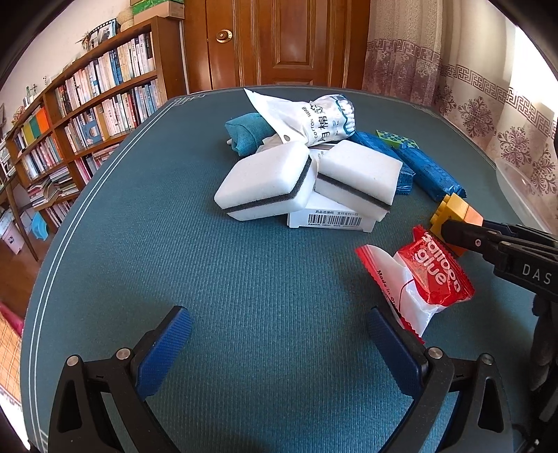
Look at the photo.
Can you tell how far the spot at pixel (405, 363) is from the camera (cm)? about 7 cm
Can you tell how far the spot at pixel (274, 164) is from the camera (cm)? about 12 cm
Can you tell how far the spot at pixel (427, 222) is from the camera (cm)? about 16 cm
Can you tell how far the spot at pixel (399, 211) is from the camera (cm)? about 17 cm
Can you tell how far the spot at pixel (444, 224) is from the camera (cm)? about 13 cm
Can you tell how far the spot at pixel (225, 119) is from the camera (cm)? about 29 cm
